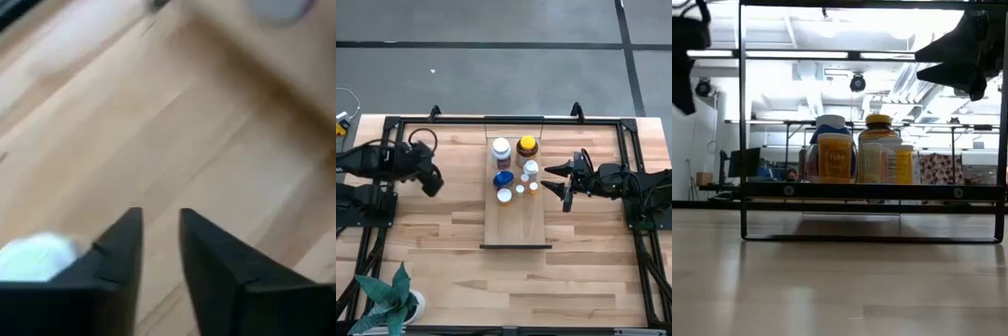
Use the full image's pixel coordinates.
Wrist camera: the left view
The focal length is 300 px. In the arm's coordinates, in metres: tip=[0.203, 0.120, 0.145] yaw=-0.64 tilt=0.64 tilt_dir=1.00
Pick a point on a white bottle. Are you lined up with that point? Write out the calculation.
White bottle: at (32, 256)
Going straight down, the gripper lands at: (160, 245)
Offset right in the picture ≈ -0.074 m
Offset up in the picture ≈ -0.011 m
Picture right, in the arm's axes = (cos(yaw), sin(yaw)) = (cos(-0.64), sin(-0.64)) = (0.802, -0.597)
Picture up, in the arm's axes = (-sin(yaw), cos(yaw)) = (0.597, 0.802)
Move = offset right * picture right + offset up * picture up = -0.074 * (0.802, -0.597) + (-0.011) * (0.597, 0.802) = (-0.066, 0.035) m
Goal = tip + move = (0.203, 0.120) + (-0.066, 0.035) = (0.137, 0.155) m
Distance to move = sqrt((-0.066)^2 + 0.035^2) = 0.075 m
Lined up (within 0.02 m)? 0.075 >= 0.02, so no
